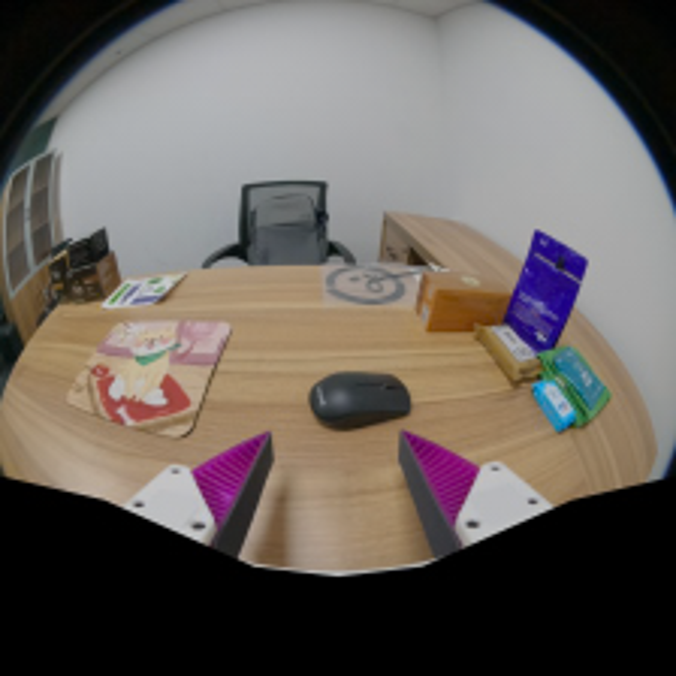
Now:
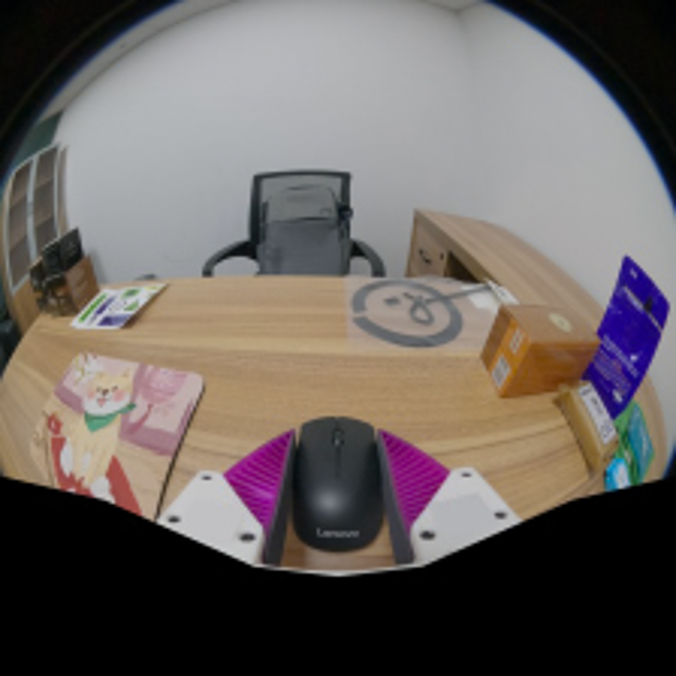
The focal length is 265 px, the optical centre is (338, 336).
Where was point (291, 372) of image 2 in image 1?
[287, 318]
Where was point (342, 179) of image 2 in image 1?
[320, 188]
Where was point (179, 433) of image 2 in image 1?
[217, 353]
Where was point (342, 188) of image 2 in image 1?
[319, 196]
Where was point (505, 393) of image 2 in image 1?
[429, 328]
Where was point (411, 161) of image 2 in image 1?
[382, 168]
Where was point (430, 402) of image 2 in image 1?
[375, 332]
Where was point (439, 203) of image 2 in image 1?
[407, 205]
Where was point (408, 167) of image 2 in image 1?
[379, 174]
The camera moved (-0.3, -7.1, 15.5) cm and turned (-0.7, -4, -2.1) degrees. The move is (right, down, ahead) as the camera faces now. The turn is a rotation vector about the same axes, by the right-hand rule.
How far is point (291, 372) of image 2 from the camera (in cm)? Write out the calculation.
In image 1: (287, 318)
Lens distortion: small
With the camera's turn undone = (287, 318) rotated by (0.7, 4, 2.1) degrees = (307, 313)
Parallax in y = 313 - 372 = -59 px
Pixels from centre = 313 - 336 = -23 px
Depth = (focal length * move down - pixels from centre * move ahead) / parallax = (265 * (-7.1) - (-23) * 15.5) / (-59) = (-1881.5 - (-356.5)) / (-59) = -1525 / (-59) = 25.8 cm
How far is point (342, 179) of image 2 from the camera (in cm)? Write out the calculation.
In image 1: (320, 188)
Lens distortion: too large to triangulate
Depth by eye: about 95.2 cm
